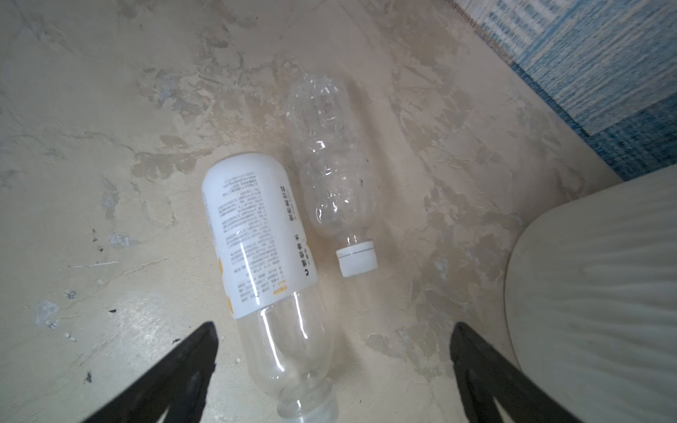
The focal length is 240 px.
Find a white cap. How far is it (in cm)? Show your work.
Pixel: (358, 262)
Edge pixels: (339, 263), (375, 254)
Size in the image = √((375 - 339)² + (263 - 254)²) = 37 px
Actual size ≈ 2.9 cm
Distance from the camera = focal length · actual size / size in the image = 240 · 2.9 / 37 = 18.8 cm
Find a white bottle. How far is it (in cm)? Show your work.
Pixel: (269, 274)
Edge pixels: (227, 302), (316, 281)
Size in the image = √((316 - 227)² + (302 - 281)²) = 91 px
Actual size ≈ 6.3 cm
Distance from the camera = focal length · actual size / size in the image = 240 · 6.3 / 91 = 16.6 cm
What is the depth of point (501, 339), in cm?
22.0
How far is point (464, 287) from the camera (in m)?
0.23
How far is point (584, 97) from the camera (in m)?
0.28
